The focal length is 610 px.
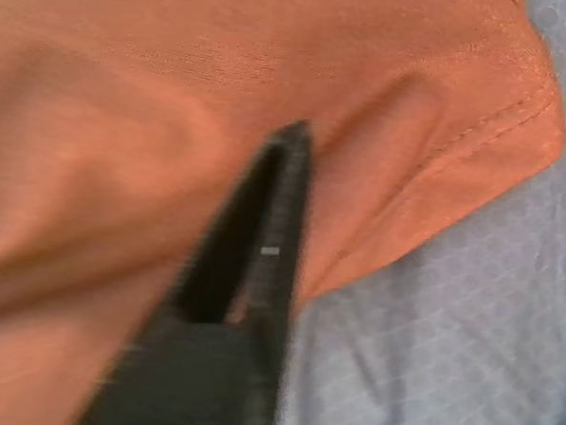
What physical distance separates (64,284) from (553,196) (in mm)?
148

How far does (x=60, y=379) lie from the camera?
0.179 m

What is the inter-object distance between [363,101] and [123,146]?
0.064 metres

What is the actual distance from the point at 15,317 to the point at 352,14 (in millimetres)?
122

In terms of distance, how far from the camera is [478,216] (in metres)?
0.190

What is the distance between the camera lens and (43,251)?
0.586 ft

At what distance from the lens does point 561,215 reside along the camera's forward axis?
0.607 ft

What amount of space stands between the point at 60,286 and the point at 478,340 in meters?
0.128

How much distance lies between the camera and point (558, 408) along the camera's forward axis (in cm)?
19.7

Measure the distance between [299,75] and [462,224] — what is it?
73 mm

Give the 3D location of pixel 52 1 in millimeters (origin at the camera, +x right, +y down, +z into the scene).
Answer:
(-56, -52, 157)

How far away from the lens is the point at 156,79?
16.5 cm

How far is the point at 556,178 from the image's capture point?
0.604 ft

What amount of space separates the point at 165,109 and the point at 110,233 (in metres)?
0.038

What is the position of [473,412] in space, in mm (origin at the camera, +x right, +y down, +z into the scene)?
(64, 68, 203)

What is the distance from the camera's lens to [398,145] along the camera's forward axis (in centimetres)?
16.4

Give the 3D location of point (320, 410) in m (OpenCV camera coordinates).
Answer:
(0.014, 0.068, 0.215)

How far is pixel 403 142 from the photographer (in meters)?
0.164
